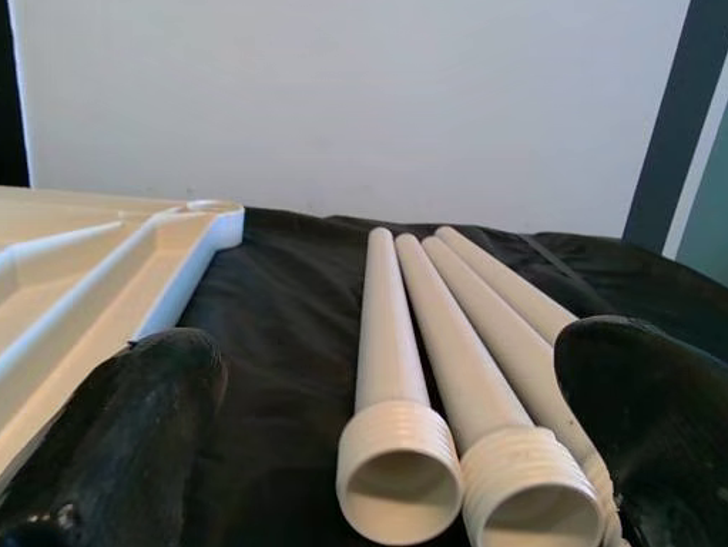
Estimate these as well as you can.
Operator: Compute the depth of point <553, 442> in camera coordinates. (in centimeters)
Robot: 20.6
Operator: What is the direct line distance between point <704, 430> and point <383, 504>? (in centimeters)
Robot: 15.6
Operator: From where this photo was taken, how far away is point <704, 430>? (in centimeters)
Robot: 6.7
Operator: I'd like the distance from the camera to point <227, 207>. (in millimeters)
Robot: 573
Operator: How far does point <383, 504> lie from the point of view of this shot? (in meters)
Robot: 0.205
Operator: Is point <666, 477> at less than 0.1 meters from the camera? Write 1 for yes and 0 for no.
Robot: 1
